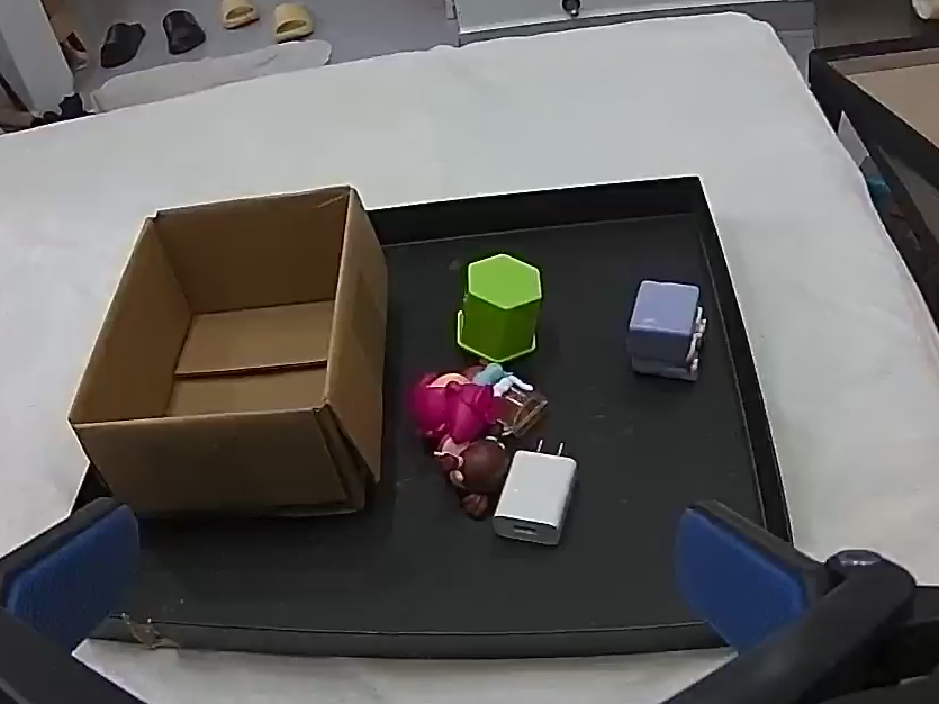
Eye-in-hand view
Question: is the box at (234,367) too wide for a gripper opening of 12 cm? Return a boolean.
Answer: true

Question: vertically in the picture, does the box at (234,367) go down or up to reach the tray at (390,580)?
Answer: down

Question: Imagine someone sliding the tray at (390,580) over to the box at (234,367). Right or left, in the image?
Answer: left

